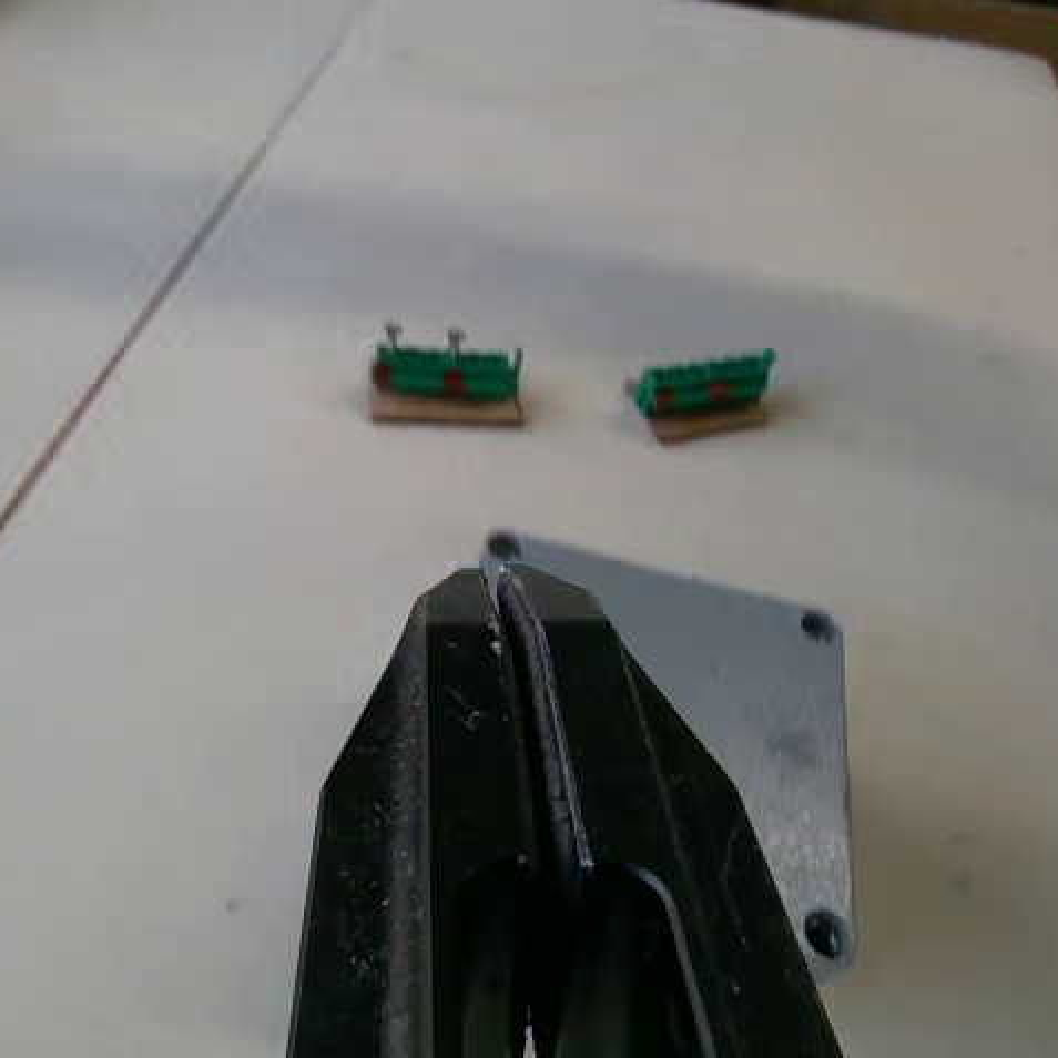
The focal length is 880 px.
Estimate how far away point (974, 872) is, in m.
0.20
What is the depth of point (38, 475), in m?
0.26
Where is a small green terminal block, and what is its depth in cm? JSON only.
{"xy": [449, 371], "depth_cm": 28.5}
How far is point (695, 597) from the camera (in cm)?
18.3
